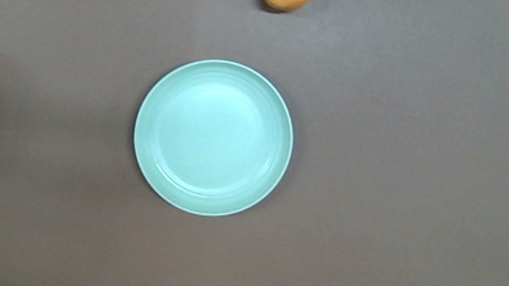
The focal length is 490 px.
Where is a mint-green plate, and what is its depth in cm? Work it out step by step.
Position in the image: (214, 137)
Edges: (134, 137), (292, 137)
Apparent size = 292 - 134 = 158 px
True size ≈ 19.8 cm
Distance = focal length × true size / apparent size = 490 × 19.8 / 158 = 61.4 cm
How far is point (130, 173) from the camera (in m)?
0.64
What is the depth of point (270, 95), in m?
0.60
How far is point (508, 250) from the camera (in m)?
0.65
